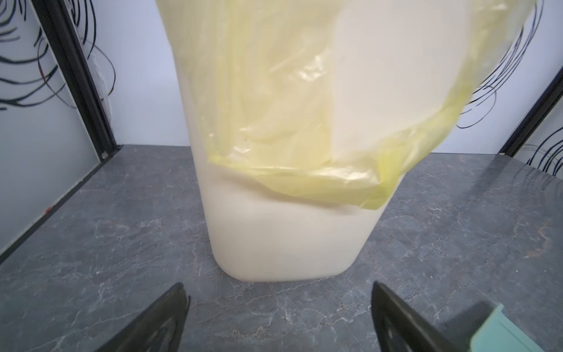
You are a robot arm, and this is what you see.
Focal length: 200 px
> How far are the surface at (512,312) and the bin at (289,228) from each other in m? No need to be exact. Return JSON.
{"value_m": 0.29}
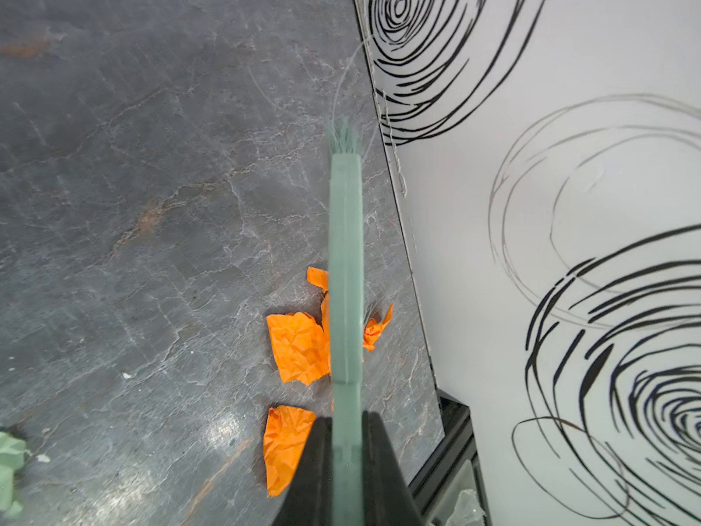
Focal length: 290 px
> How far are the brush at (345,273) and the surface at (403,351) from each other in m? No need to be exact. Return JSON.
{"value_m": 0.30}
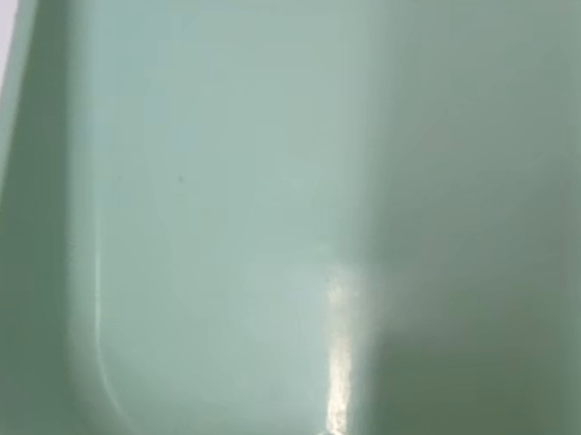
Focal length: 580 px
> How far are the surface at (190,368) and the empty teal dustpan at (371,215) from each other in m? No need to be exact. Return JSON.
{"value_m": 0.05}
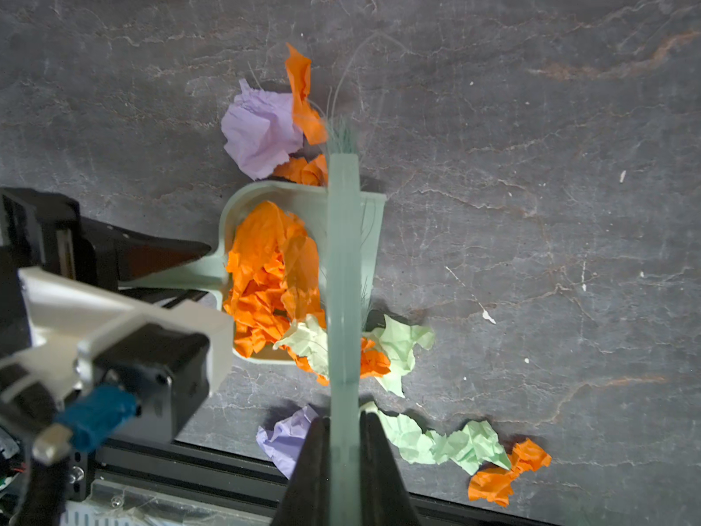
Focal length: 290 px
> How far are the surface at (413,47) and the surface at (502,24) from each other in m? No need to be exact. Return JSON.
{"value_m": 0.07}
